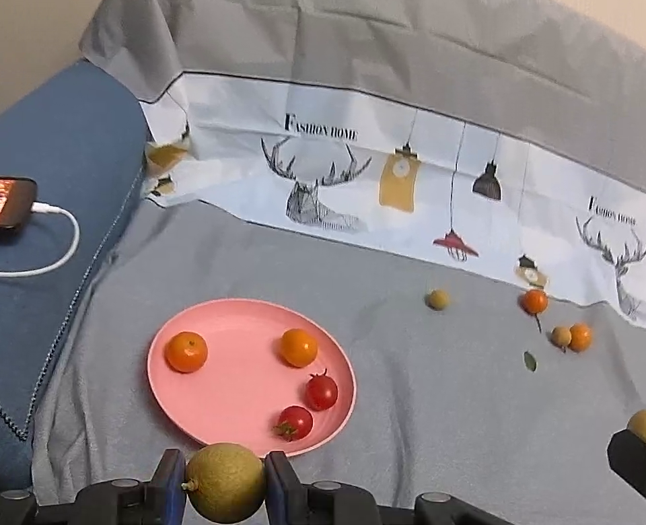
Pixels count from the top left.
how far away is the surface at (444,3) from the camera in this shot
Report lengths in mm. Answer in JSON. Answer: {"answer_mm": 756}
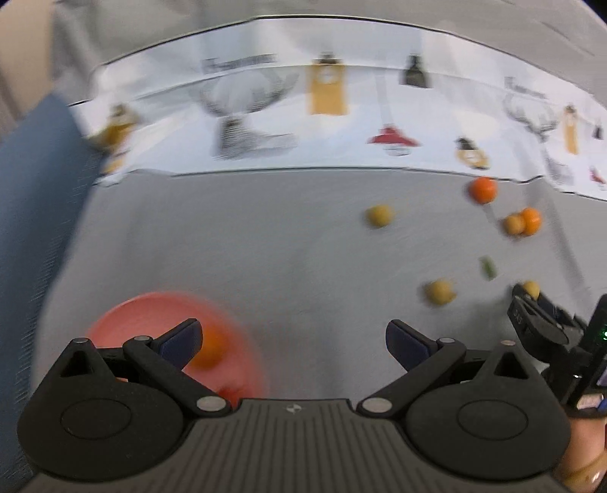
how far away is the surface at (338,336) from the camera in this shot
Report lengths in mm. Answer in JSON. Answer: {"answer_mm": 253}
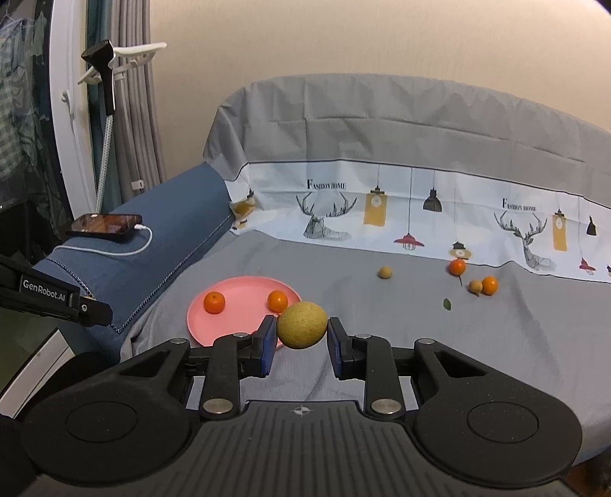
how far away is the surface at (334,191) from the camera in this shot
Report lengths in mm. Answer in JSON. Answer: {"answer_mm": 807}
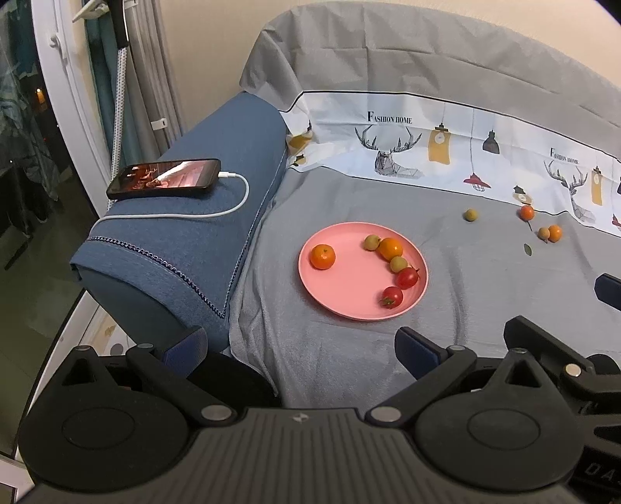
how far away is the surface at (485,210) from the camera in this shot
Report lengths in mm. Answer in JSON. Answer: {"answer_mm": 562}
